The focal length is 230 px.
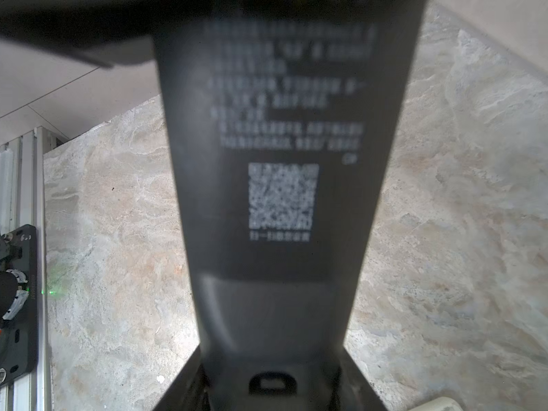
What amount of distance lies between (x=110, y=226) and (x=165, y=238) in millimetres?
95

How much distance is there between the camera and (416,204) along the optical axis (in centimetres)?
28.0

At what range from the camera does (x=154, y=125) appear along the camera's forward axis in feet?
1.31

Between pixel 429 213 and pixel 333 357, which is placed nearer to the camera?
pixel 333 357

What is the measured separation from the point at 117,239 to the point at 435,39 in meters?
0.56

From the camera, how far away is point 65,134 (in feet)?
1.51

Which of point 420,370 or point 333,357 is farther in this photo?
point 420,370

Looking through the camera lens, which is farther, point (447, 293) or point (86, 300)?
point (86, 300)

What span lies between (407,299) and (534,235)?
0.15m

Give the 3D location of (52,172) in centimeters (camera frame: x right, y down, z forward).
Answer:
(-38.4, -5.3, 38.6)

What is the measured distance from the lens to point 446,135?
314mm

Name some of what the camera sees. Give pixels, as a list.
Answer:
- black remote control (278, 150)

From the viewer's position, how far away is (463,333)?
0.22 meters

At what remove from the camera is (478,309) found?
22.9cm

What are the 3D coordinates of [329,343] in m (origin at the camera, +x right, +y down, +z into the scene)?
(0.016, 0.037, 0.065)

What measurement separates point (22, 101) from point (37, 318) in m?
0.36

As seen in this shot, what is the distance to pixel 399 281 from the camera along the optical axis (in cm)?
24.7

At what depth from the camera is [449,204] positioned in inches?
10.83
